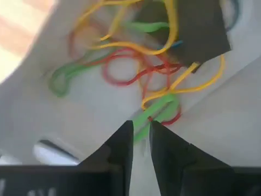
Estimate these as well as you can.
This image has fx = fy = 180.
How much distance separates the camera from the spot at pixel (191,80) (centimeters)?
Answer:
15.8 centimeters
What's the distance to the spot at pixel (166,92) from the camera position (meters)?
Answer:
0.164 meters
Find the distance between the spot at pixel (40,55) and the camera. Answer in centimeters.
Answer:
11.9 centimeters
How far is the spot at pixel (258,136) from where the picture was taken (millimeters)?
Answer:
108 millimeters
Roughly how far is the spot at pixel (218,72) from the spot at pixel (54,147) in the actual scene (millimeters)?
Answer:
147 millimeters
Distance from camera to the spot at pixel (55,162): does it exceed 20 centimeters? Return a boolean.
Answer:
False
